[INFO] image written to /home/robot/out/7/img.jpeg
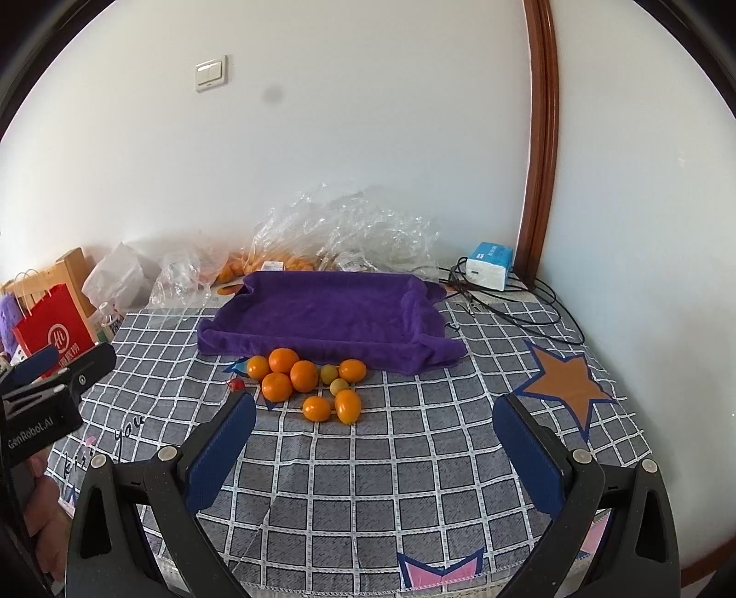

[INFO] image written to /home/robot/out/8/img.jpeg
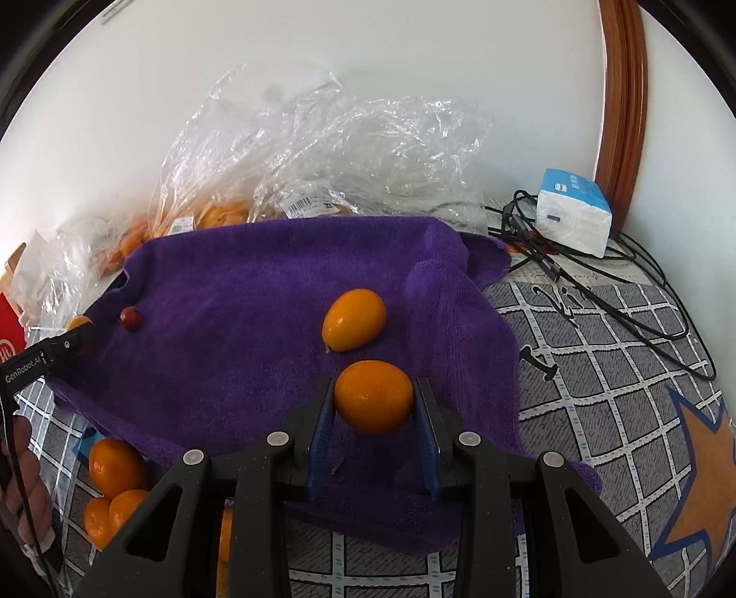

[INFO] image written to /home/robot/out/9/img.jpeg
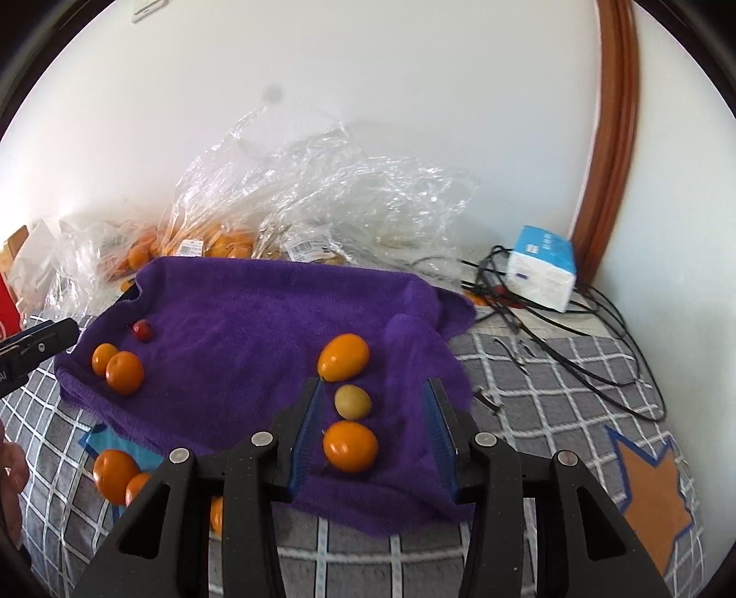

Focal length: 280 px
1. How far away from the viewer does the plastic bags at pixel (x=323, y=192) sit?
The depth is 337 mm.
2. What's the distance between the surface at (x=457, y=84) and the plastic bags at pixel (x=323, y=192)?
It comes to 253 mm.
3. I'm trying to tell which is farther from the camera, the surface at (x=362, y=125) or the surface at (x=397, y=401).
The surface at (x=362, y=125) is more distant.
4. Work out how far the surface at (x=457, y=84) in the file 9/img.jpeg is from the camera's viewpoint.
Maybe 292 mm.
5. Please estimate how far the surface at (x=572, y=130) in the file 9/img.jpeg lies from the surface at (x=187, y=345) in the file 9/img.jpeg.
That's roughly 611 mm.
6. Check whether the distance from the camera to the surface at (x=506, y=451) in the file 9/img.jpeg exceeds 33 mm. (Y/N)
Y
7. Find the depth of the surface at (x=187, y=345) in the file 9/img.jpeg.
About 227 mm from the camera.
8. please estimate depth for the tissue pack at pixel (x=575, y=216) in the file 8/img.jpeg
Roughly 229 mm.
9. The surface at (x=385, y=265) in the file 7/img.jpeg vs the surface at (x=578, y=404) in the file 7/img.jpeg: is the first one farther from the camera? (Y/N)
Y
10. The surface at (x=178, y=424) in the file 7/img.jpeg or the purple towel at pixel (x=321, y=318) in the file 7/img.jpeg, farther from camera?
It would be the purple towel at pixel (x=321, y=318) in the file 7/img.jpeg.
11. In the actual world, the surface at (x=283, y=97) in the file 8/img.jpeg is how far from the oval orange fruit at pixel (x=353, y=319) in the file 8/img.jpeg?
Straight line: 319 mm.
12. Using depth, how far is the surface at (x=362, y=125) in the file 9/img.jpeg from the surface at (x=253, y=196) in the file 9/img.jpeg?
Looks like 183 mm.
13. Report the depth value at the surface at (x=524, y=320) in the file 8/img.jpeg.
Close to 176 mm.
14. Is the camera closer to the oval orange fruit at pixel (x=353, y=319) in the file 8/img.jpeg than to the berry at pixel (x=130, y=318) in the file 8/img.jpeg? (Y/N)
Y
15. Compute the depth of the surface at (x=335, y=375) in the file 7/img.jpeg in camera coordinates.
The camera is 354 mm from the surface at (x=335, y=375) in the file 7/img.jpeg.
